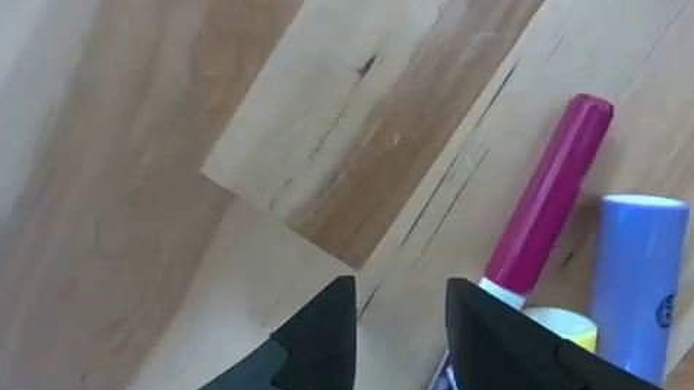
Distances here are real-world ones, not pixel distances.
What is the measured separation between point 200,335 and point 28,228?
45mm

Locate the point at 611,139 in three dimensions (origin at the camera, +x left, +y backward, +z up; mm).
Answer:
(-64, -112, 13)

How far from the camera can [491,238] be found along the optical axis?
114 millimetres

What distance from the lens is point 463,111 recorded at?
0.110 metres

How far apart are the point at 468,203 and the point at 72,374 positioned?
10.4 centimetres

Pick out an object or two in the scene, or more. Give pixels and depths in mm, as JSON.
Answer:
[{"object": "magenta marker", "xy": [548, 193], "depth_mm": 106}]

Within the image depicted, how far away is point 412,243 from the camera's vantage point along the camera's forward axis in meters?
0.113

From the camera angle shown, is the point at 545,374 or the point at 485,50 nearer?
the point at 545,374

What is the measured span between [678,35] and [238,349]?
0.424ft

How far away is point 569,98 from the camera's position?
0.110 metres

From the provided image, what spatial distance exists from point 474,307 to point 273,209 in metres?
0.050

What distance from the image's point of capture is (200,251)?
0.111m

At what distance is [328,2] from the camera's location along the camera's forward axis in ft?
0.344

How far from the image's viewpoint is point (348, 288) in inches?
3.82

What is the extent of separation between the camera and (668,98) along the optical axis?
11.1cm

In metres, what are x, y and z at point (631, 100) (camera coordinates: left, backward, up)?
(-0.068, -0.111, 0.023)

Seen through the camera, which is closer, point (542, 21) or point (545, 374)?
point (545, 374)
